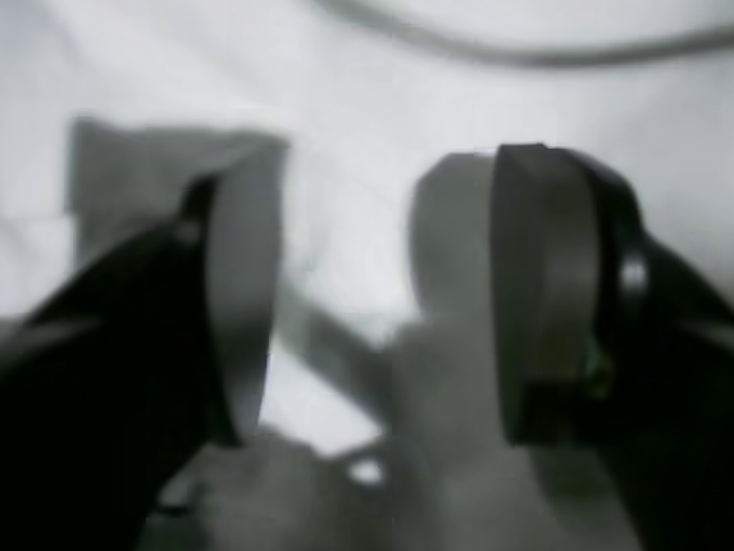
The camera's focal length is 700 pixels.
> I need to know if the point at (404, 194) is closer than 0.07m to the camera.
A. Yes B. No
B.
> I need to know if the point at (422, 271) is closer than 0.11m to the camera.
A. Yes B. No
B.
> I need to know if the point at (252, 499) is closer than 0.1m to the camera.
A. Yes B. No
B.
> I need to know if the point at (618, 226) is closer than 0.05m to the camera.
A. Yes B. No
B.
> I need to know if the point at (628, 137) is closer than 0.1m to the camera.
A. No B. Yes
A.
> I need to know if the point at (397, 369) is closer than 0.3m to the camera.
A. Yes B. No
A.
